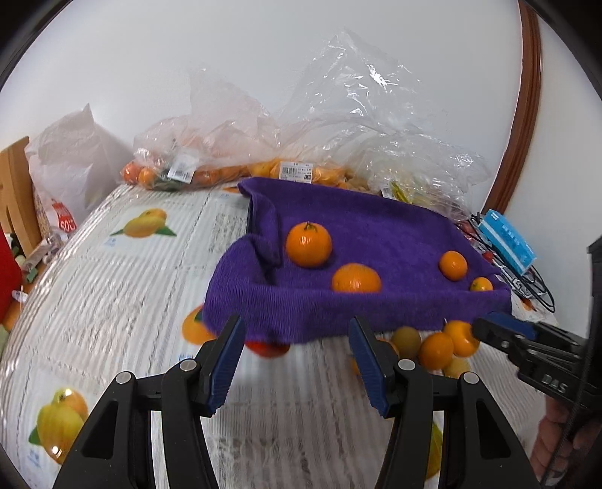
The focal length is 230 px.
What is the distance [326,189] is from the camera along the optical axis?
317 mm

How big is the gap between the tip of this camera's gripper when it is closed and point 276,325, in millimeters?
27

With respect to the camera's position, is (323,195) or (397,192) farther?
(397,192)

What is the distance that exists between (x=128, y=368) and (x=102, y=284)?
0.303 feet

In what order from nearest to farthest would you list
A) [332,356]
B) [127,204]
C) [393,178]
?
[332,356]
[127,204]
[393,178]

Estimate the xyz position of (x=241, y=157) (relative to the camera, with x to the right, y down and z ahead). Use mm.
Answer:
(-72, -135, 272)

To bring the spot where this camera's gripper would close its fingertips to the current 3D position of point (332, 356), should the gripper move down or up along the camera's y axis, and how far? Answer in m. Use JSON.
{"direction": "down", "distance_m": 0.035}

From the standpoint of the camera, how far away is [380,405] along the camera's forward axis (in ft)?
0.219

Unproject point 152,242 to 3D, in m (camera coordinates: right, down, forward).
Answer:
(-0.154, -0.021, 0.213)

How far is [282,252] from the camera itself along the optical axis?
23.1 cm

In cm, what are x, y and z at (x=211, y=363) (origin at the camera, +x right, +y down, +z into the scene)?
(-3.2, 3.8, 7.5)

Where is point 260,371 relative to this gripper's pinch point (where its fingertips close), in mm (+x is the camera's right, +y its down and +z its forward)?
(-24, 38, 11)

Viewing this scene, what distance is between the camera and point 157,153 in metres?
0.262

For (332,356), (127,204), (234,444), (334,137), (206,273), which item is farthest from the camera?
(334,137)

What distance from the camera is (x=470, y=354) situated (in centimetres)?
15.9

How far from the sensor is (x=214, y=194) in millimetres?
310

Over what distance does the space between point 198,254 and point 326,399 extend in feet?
0.565

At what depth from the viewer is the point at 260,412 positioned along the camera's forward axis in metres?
0.118

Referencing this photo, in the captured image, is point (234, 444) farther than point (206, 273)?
No

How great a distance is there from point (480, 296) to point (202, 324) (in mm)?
276

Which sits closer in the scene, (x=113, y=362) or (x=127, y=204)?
(x=113, y=362)

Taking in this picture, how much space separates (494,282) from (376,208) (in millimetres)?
214

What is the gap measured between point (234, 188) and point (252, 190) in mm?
89

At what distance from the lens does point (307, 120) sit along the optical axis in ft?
0.766

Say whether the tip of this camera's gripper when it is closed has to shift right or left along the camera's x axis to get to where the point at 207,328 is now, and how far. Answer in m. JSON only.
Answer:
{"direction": "left", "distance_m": 0.063}

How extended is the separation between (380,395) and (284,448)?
0.079 m

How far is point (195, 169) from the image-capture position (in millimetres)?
285
